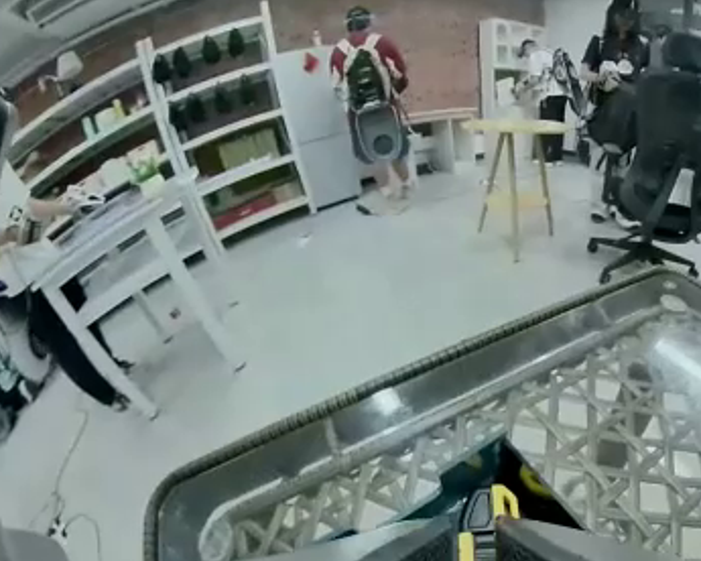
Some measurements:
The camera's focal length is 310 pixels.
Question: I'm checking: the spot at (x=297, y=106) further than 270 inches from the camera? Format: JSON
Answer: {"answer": false}

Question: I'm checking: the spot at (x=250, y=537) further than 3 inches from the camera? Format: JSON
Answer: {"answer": true}

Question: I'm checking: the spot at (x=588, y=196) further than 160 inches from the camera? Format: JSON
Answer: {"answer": false}

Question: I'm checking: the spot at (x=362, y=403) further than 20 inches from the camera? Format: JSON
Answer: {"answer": false}

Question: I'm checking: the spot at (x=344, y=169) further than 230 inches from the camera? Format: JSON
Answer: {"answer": false}

